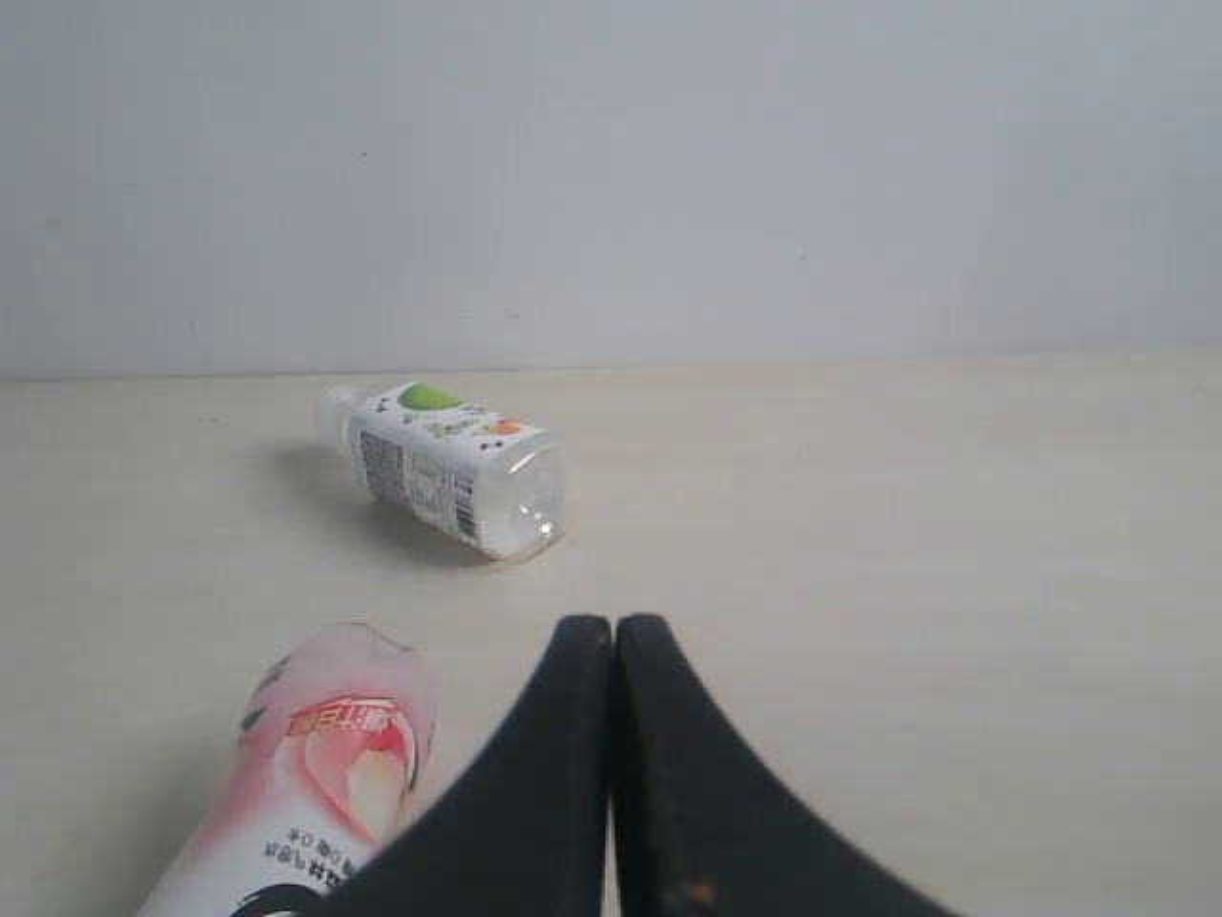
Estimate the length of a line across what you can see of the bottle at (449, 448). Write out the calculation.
Real size ≈ 6.6 cm
Endpoints: (416, 515), (472, 404)
Size in pixels = sqrt((472 - 416)^2 + (515 - 404)^2) = 124 px
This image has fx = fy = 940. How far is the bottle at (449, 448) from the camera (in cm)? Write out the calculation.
Depth = focal length * real size / size in pixels = 940 * 6.6 / 124 = 50.0 cm
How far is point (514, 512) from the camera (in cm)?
48.8
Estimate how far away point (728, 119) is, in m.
0.611
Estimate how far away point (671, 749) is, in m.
0.084
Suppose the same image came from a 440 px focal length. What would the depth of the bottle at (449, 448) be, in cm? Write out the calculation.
Depth = focal length * real size / size in pixels = 440 * 6.6 / 124 = 23.4 cm
